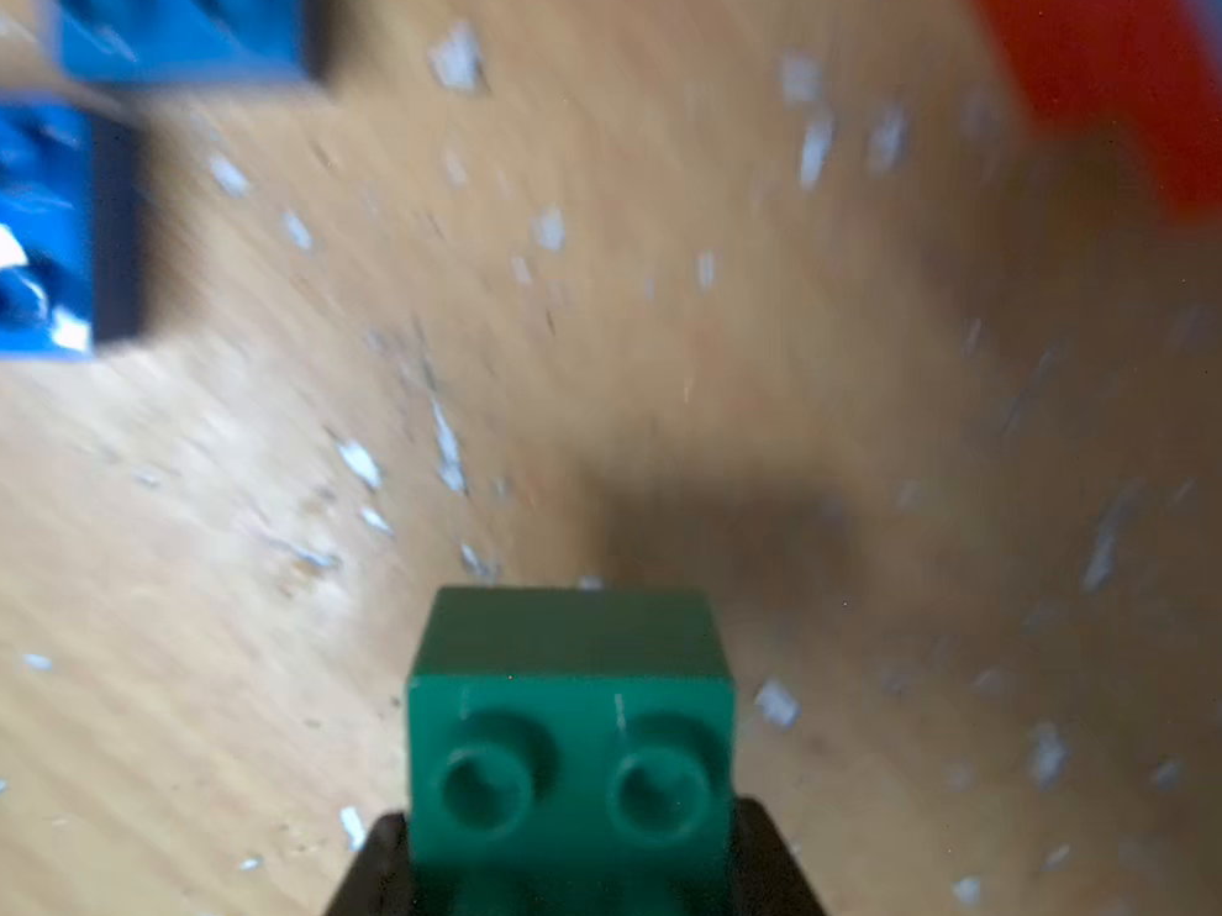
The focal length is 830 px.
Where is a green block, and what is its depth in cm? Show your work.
Location: (570, 693)
Edge pixels: (412, 857), (728, 857)
Apparent span = 728 - 412 = 316 px
Actual span ≈ 2.9 cm
Distance from the camera = focal length × actual span / apparent span = 830 × 2.9 / 316 = 7.6 cm
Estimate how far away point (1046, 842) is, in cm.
14.9
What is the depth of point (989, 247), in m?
0.136
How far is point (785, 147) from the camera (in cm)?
13.2
